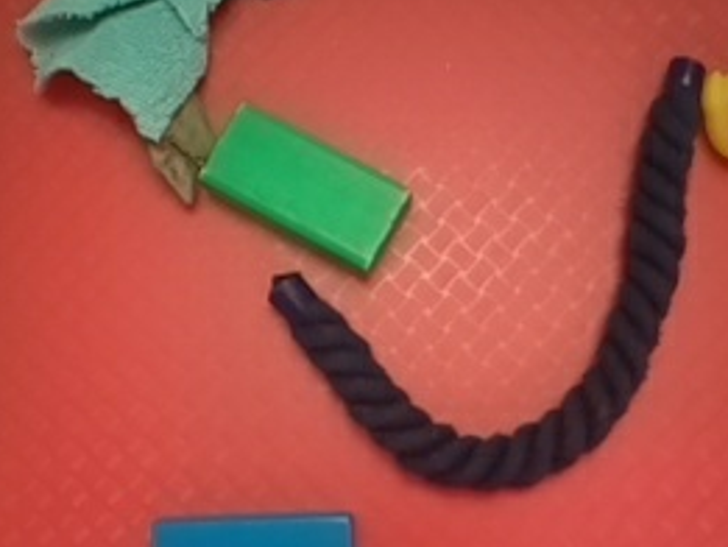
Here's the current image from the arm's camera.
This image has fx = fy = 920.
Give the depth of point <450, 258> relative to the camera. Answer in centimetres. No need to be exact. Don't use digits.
Thirty centimetres
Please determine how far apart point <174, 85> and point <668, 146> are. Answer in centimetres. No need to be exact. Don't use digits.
Sixteen centimetres
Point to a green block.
<305, 188>
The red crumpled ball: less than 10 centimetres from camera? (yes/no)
No red crumpled ball in this image
